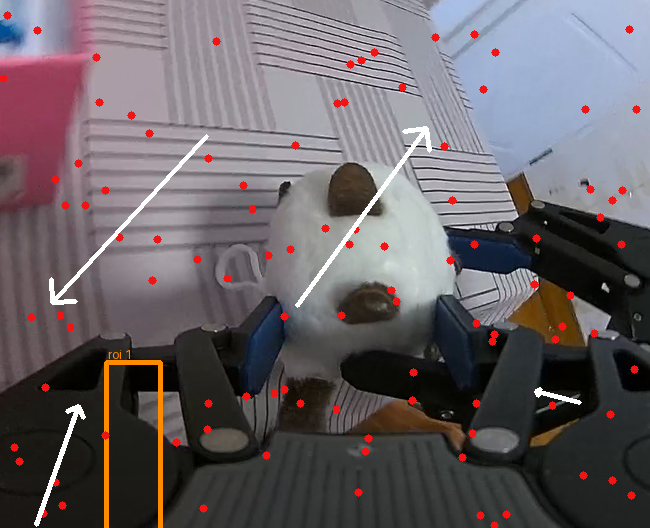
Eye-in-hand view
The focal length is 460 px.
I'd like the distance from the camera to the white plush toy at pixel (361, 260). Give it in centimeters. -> 14.8
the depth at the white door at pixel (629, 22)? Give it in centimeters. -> 80.1
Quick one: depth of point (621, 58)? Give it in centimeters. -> 96.2
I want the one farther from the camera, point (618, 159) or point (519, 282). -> point (618, 159)
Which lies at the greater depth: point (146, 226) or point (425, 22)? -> point (425, 22)
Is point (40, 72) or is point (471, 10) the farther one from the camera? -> point (471, 10)
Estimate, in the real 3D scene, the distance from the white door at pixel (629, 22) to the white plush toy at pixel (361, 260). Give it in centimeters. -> 110.8
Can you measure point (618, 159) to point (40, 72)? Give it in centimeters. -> 166.7
